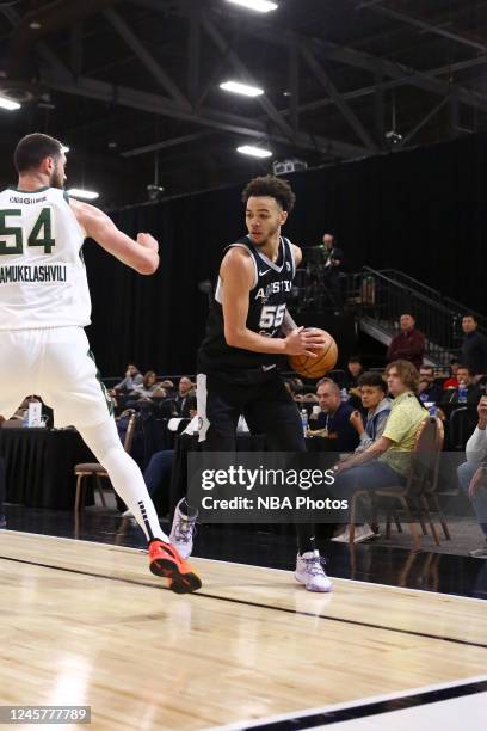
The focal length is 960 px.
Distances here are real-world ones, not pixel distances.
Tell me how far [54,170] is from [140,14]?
12.2 m

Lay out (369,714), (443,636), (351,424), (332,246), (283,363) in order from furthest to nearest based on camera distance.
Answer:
(332,246), (351,424), (283,363), (443,636), (369,714)

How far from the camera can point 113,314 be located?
20391 mm

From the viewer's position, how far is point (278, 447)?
4039 millimetres

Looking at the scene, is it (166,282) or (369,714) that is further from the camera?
(166,282)

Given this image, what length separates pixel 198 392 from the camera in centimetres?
412

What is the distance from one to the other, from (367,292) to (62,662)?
13.8 metres

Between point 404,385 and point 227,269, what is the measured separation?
8.04 feet

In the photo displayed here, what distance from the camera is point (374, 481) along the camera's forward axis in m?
5.83

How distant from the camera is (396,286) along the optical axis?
51.3ft

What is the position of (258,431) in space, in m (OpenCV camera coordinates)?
(0.06, 0.28, 4.08)

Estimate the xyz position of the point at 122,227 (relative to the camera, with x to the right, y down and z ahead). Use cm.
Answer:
(-255, -291, 2016)

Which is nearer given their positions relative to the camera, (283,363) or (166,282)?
(283,363)

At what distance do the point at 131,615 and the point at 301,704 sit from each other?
3.87 ft

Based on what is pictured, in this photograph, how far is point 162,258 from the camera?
19547 mm

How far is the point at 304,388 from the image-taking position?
12.4 m

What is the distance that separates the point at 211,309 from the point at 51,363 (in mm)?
1015

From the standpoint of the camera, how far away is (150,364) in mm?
19406

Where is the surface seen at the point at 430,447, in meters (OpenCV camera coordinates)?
(1.17, 0.51, 5.97)

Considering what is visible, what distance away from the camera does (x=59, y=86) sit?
15.0 m

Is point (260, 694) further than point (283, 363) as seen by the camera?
No

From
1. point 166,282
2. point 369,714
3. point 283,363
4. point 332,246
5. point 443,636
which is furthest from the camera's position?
point 166,282

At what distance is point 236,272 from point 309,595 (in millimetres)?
1308
